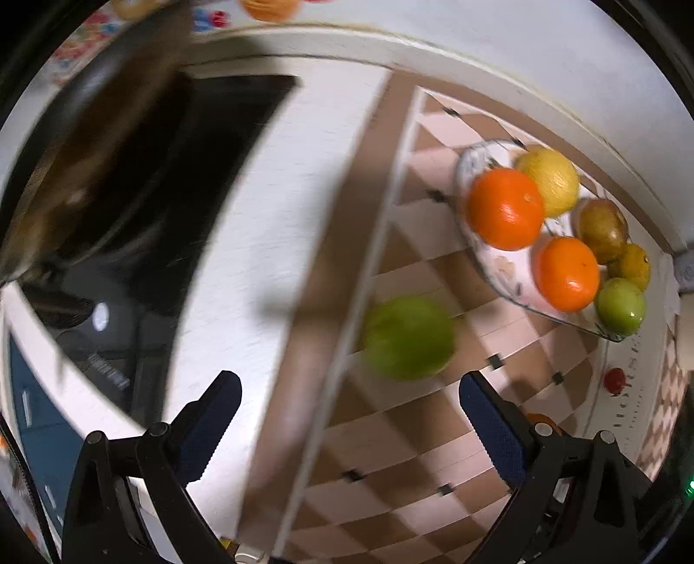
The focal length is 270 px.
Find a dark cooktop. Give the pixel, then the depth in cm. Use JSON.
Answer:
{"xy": [208, 173], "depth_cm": 20.1}

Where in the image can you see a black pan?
(87, 152)

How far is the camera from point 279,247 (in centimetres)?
19.6

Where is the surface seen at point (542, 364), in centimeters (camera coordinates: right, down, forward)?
(17.2, 6.2, 18.4)

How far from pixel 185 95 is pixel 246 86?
0.357ft

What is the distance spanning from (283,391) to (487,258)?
18.1 centimetres

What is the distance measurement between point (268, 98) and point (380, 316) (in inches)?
9.87

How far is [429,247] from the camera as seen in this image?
0.646 feet

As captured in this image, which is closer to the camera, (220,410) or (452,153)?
(220,410)

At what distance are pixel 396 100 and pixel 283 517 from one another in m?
0.410

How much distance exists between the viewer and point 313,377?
183 millimetres

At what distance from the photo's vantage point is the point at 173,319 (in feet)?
0.606

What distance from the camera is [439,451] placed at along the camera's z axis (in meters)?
0.175

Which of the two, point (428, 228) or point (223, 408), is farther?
point (428, 228)

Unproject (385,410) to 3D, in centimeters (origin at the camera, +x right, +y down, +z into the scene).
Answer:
(2.7, 8.5, 18.0)

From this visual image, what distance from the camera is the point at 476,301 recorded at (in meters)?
0.191

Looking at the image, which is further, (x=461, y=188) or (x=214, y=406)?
(x=461, y=188)

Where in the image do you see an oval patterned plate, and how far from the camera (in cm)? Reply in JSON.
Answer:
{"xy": [512, 269], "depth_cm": 18.6}

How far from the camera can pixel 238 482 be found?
6.66 inches

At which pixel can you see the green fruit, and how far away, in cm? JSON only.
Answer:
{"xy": [407, 336], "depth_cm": 14.2}

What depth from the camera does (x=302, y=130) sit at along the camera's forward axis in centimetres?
21.2
